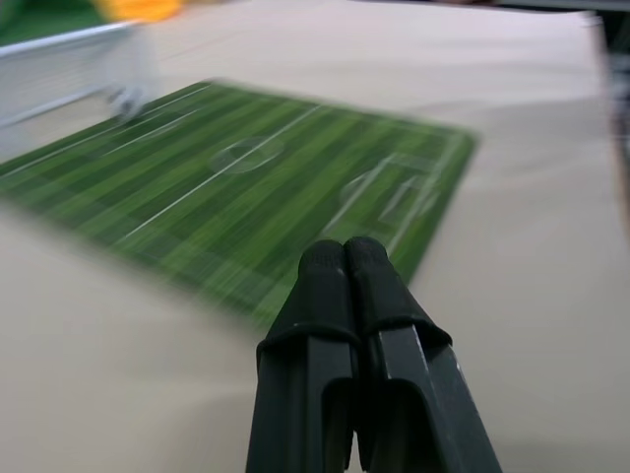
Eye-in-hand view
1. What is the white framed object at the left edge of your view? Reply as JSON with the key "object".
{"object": "toy soccer goal"}
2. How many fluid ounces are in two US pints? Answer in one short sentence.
Two US pints are 32 US fluid ounces.
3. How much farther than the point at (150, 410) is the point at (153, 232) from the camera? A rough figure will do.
That's about 7 cm.
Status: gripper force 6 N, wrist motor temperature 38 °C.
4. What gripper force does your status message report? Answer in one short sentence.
The reported gripper force is 6 N.
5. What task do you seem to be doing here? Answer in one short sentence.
I seem to be playing or setting up a tabletop soccer game, though my gripper isn't holding anything yet.
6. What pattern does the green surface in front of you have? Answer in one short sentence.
It has alternating light and dark green stripes with white lines marked on it.
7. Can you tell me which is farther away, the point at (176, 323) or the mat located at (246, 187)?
Looks like the mat located at (246, 187).
